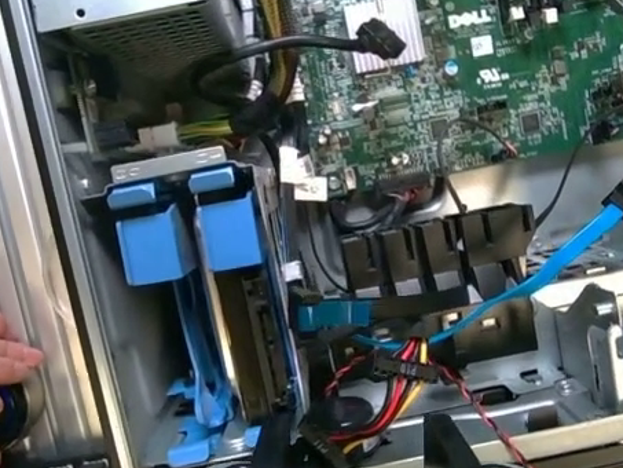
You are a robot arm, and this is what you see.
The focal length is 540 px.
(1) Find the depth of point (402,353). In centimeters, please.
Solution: Roughly 18.8 cm
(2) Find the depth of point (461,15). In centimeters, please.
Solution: Roughly 33.7 cm
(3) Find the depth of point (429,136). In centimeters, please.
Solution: Roughly 34.4 cm
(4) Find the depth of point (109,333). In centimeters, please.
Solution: Roughly 21.1 cm
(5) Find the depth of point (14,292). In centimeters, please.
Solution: Roughly 37.7 cm
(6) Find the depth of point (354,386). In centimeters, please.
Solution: Roughly 27.4 cm
